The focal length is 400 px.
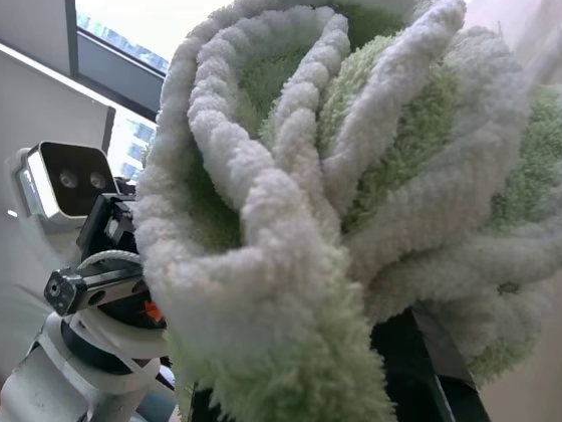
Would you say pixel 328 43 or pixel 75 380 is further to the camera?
pixel 75 380

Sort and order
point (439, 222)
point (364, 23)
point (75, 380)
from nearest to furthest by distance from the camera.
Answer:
point (439, 222) < point (364, 23) < point (75, 380)

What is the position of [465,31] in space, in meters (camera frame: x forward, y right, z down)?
(0.068, 0.031, -0.030)

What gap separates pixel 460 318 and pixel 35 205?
0.586ft

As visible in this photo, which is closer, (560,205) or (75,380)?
(560,205)

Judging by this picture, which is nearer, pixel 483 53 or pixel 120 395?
pixel 483 53

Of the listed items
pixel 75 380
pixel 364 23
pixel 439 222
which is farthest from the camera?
pixel 75 380

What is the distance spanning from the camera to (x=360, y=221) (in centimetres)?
6.1

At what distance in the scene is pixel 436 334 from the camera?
6.6 cm

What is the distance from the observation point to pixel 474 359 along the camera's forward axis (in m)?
0.078

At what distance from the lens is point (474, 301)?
0.227 ft

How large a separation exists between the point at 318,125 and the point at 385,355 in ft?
0.125

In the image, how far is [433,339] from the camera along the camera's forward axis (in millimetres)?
65

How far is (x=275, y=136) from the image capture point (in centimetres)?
6.4

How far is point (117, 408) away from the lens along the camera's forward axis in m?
0.211

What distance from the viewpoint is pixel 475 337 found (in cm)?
7.2

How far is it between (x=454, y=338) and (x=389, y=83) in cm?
4.5

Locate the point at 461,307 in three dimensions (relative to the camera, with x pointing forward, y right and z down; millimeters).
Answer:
(69, 31, 17)

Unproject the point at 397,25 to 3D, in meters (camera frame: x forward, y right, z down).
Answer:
(0.080, 0.023, -0.037)

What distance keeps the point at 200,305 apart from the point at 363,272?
26mm

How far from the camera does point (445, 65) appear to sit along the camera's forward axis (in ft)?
0.216

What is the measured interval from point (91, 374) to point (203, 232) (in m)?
0.181

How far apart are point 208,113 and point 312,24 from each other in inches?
1.42
